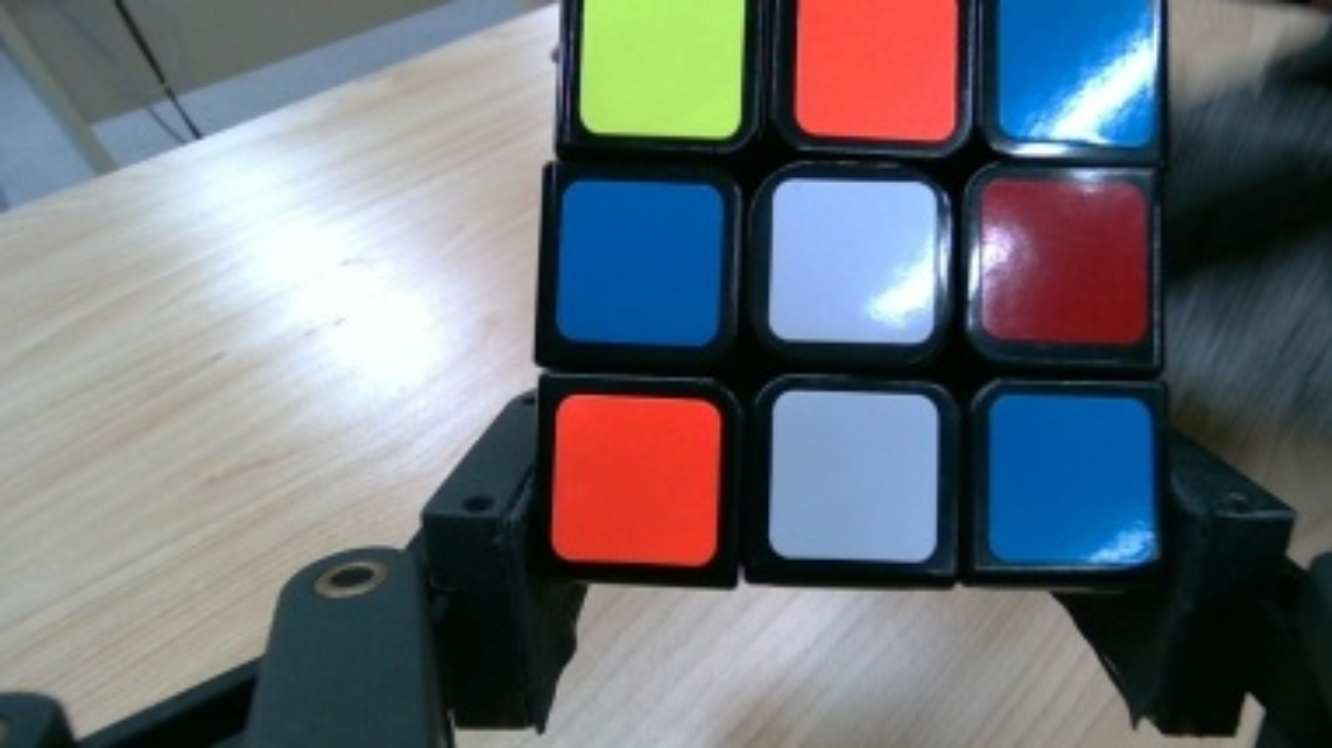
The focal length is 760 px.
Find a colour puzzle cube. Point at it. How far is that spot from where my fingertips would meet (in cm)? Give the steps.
Where the fingertips would meet: pixel (804, 432), depth ≈ 11.2 cm
Colour puzzle cube: pixel (854, 393), depth ≈ 7.5 cm
Ahead = object depth - fingertip depth = 7.5 - 11.2 = -3.7 cm
Right of the fingertips ≈ 0.2 cm
Down from the fingertips ≈ -0.5 cm
Straight-line distance = √(ahead² + right² + down²) = √((-3.7)² + 0.2² + (-0.5)²) = 3.7 cm
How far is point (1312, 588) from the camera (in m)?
0.067
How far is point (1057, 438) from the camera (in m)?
0.074
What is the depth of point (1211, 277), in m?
0.161
